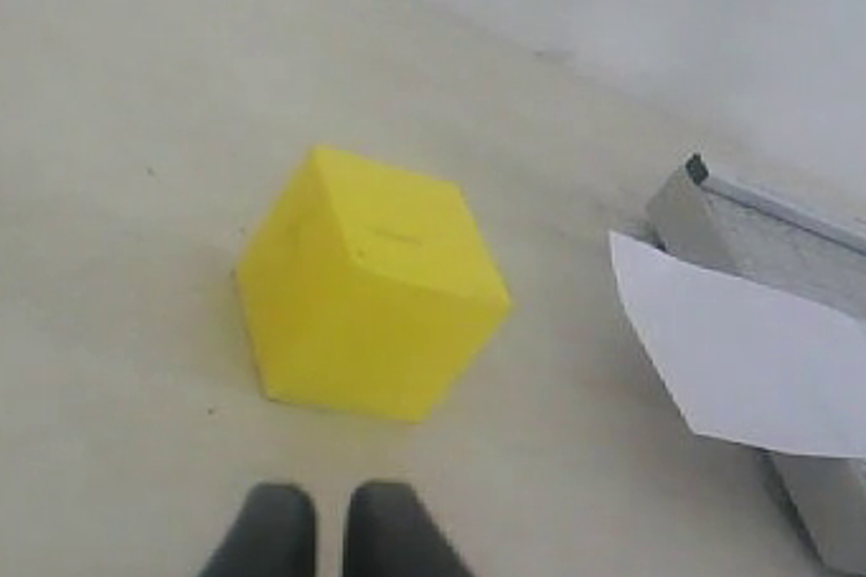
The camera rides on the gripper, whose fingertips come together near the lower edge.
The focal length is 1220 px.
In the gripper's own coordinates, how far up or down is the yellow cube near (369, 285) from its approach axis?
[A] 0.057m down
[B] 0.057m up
A
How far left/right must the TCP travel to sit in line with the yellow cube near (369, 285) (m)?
0.014m right
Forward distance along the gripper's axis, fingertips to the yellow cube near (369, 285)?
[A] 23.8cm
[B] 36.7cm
A
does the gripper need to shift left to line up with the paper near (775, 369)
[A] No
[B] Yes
A
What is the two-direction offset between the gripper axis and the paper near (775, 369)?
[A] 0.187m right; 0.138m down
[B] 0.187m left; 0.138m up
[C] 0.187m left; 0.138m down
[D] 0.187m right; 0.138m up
A
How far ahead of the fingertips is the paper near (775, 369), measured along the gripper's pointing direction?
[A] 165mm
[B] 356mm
B
